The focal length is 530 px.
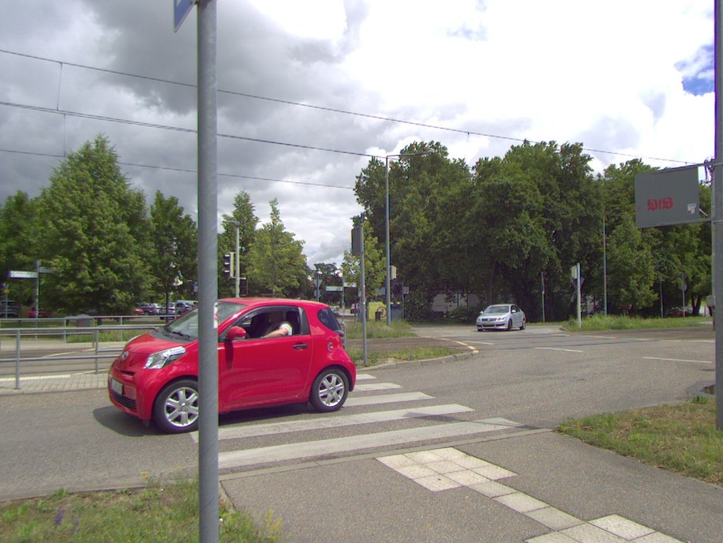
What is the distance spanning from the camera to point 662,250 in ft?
170

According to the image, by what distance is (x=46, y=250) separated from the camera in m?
24.4

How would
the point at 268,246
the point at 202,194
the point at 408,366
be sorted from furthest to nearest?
the point at 268,246, the point at 408,366, the point at 202,194

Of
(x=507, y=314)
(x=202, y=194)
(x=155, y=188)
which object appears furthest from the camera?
(x=155, y=188)

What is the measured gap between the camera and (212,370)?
6095mm

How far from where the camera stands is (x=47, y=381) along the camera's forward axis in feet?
26.3

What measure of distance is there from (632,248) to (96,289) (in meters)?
39.4

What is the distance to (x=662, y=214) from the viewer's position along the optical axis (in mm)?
5843

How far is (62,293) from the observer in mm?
24446

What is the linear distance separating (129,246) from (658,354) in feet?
73.7

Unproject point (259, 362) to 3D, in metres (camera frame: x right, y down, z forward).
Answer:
(-1.23, 1.05, 6.33)

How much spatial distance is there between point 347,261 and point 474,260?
2454 centimetres

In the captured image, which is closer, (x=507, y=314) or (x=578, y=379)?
(x=578, y=379)

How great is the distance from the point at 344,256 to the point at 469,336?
474 inches

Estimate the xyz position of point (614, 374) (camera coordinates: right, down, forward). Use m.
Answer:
(4.99, 1.96, 10.50)

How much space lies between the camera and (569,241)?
48545mm

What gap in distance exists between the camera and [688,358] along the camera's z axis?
511 inches

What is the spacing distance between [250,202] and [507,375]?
2726 centimetres

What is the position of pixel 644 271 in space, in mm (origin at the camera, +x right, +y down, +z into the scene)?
(23139, 21, 43942)

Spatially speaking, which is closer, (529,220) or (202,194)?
(202,194)

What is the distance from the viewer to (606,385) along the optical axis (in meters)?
9.21

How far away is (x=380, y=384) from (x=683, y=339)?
553 inches

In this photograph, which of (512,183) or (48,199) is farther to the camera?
(512,183)
